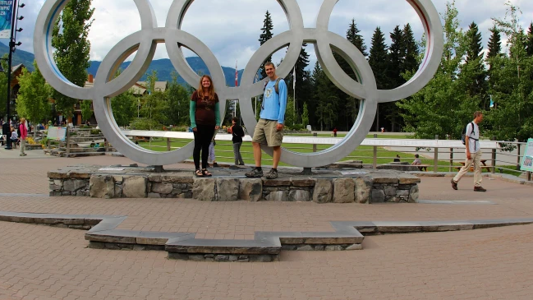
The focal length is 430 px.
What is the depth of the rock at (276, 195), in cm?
732.0
